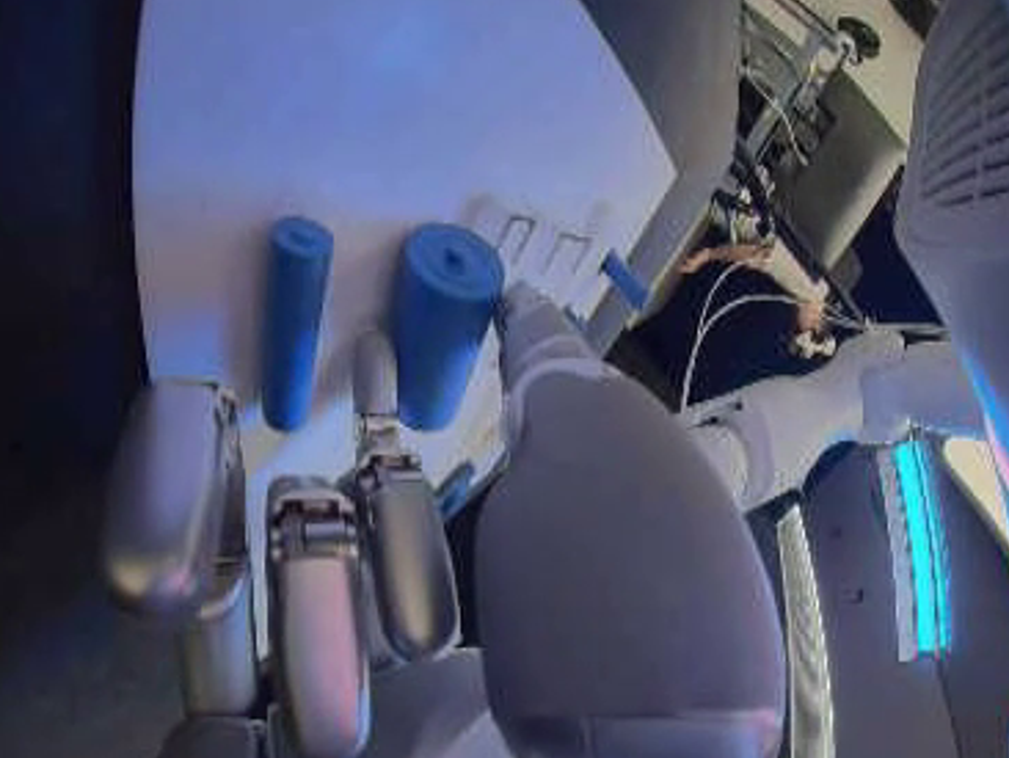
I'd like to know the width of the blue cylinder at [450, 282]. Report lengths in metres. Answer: 0.030 m wide.
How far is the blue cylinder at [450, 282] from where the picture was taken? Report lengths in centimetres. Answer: 11.0 cm.
